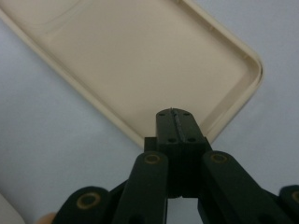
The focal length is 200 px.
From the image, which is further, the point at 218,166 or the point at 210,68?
the point at 210,68

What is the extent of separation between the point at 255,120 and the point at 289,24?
0.225ft

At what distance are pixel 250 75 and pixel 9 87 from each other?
0.479 ft

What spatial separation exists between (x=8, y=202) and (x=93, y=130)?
0.059 meters

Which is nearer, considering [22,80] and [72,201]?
[72,201]

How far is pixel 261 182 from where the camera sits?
11.6cm

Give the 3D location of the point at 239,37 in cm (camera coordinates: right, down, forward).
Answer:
(5.8, -4.8, 12.7)

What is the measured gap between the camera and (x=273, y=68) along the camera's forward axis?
0.125 metres

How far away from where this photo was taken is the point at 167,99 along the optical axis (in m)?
0.122

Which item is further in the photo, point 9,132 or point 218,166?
point 9,132

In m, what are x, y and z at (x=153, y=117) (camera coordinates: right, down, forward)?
(0.003, 0.003, 0.121)

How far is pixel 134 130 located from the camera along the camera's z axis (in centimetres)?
11.9

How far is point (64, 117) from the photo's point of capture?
12.0 cm

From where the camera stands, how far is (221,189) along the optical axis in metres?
0.053

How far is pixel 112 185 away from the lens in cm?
11.5

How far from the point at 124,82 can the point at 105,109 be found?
0.020 m

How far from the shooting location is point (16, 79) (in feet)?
0.400
